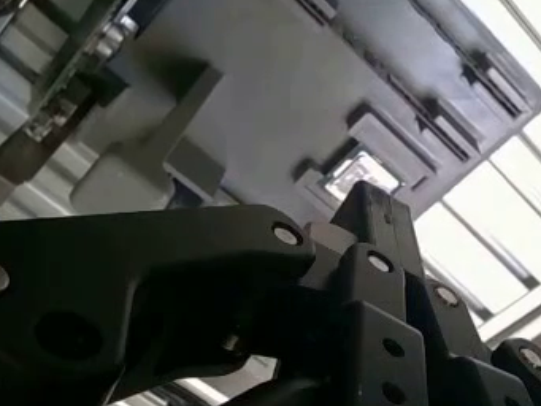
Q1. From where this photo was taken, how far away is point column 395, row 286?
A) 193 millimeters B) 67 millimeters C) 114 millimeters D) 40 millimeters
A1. C

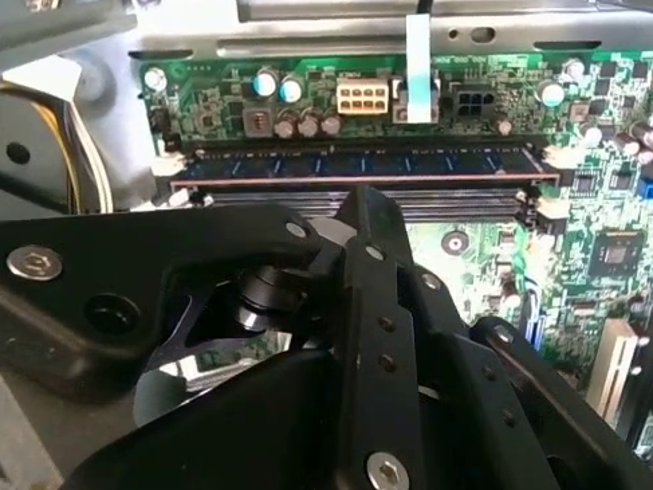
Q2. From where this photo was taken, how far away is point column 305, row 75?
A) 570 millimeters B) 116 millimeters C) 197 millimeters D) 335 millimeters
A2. C

